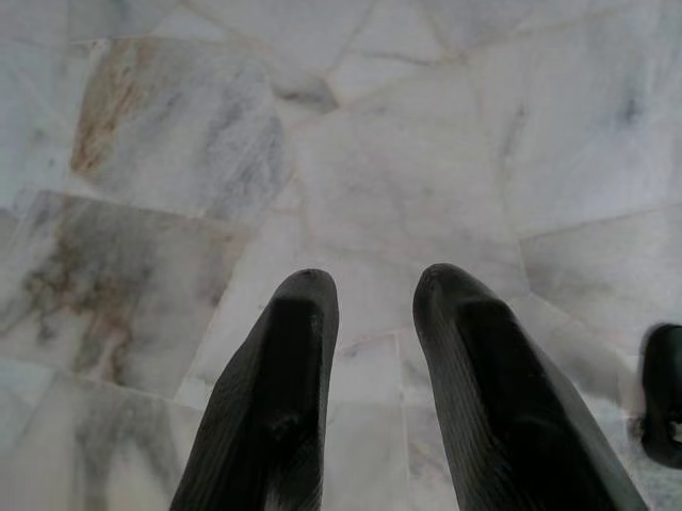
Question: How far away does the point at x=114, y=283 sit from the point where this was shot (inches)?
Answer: 32.6 in

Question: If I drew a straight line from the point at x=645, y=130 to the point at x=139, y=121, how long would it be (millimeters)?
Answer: 887 mm

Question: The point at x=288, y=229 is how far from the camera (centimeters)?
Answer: 74.6 cm

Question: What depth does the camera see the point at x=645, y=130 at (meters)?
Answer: 0.659 m

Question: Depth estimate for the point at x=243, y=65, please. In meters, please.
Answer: 0.794 m

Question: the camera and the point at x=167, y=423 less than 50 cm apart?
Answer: no

